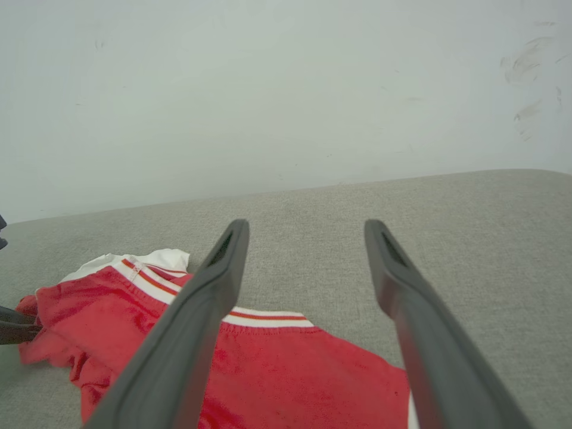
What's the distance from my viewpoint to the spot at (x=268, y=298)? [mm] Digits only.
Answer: 264
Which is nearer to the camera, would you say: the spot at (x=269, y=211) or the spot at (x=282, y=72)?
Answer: spot at (x=269, y=211)
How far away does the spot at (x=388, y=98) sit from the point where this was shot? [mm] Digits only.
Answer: 517
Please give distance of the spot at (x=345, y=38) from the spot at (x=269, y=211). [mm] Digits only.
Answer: 326
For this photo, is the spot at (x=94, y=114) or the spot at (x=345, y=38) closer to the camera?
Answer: spot at (x=345, y=38)
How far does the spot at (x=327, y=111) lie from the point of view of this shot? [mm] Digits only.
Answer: 542
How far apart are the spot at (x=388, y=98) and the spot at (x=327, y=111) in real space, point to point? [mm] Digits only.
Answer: 114
